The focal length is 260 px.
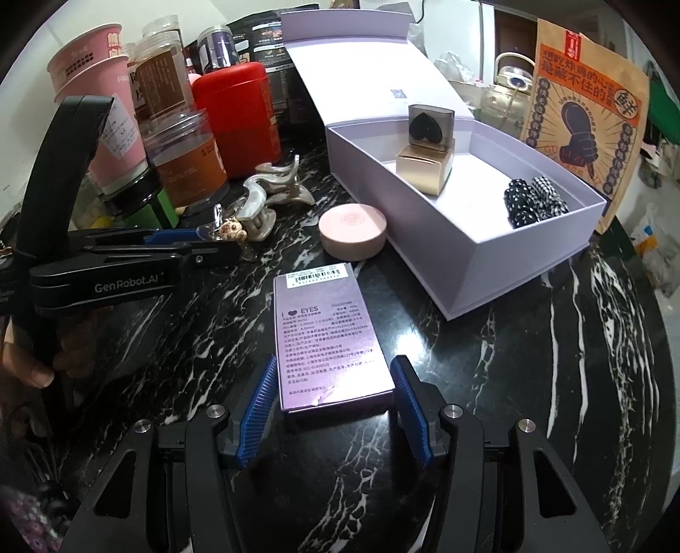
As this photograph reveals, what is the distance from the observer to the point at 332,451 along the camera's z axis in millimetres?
109

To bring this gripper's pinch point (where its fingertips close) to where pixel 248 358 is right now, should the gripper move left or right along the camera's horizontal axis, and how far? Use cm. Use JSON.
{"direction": "left", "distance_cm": 5.2}

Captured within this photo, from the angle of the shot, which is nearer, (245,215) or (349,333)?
(349,333)

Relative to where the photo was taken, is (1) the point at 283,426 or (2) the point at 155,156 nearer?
(1) the point at 283,426

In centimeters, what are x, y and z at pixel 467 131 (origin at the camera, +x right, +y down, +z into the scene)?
(18.8, -22.5, 28.5)

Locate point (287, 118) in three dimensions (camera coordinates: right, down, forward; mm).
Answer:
(-76, -273, 348)

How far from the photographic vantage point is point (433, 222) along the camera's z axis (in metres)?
0.134

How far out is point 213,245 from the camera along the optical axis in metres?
0.155

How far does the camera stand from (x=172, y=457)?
0.060 metres

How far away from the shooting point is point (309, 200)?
23.3 centimetres

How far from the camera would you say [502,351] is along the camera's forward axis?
13.1 cm

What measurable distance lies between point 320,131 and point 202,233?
309 millimetres

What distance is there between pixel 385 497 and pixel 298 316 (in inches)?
4.03

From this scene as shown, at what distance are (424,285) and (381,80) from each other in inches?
11.38

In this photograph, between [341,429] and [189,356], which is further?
[189,356]

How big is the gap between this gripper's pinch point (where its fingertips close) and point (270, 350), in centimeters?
4.4

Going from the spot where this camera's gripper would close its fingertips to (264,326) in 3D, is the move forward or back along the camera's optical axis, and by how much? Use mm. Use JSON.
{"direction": "forward", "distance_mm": 30}

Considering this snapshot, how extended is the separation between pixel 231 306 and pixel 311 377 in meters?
0.091

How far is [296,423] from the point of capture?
119 millimetres

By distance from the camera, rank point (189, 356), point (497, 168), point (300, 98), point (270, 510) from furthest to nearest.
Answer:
point (300, 98), point (497, 168), point (189, 356), point (270, 510)

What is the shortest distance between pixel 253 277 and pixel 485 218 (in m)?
0.209

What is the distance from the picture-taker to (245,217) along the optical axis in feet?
0.595

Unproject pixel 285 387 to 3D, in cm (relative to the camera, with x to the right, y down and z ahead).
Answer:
(-2.2, 4.3, 10.8)

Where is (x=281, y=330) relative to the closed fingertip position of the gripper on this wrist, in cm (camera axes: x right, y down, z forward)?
(-2.8, -1.6, 0.1)

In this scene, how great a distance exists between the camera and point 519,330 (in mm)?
137

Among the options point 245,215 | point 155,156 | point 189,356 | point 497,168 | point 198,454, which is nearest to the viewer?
point 198,454

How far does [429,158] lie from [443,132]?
33 mm
